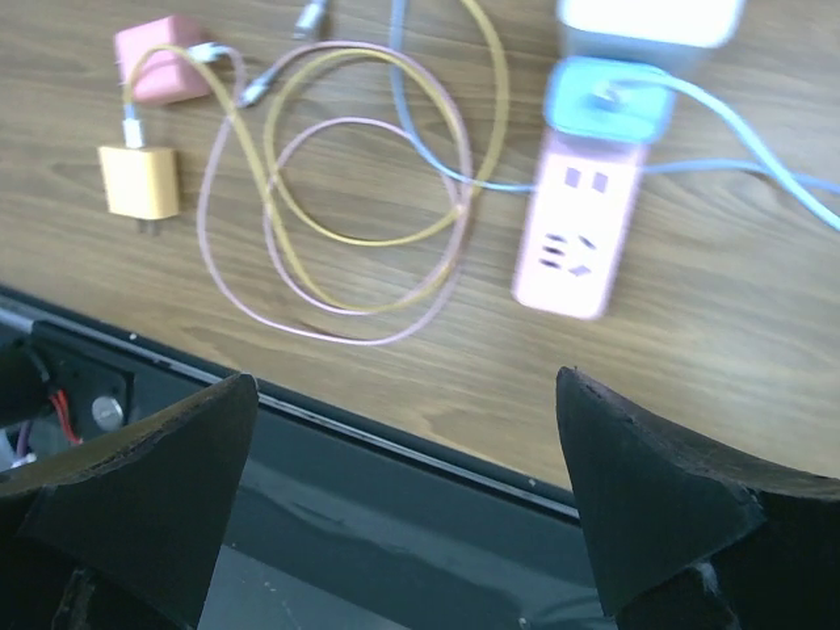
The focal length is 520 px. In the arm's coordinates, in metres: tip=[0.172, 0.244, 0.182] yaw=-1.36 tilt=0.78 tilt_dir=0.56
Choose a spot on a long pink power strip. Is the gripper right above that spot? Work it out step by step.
Long pink power strip: pixel (587, 177)
Spot straight below the gripper: (502, 312)
Error right in the image ≈ 0.045 m
Error up in the image ≈ 0.069 m
Image right, in the arm's axes = (cos(yaw), sin(yaw)) = (cos(-1.36), sin(-1.36)) = (0.209, -0.978)
Image up, in the arm's axes = (-sin(yaw), cos(yaw)) = (0.978, 0.209)
Move = error right · image right + error up · image up = 0.045 · (0.209, -0.978) + 0.069 · (0.978, 0.209) = (0.077, -0.030) m
Goal = tip + move = (0.172, 0.244) + (0.077, -0.030) = (0.249, 0.214) m
Distance to move = √(0.077² + (-0.030)²) = 0.083 m
Lined up (within 0.02 m)? 0.083 ≥ 0.02, so no
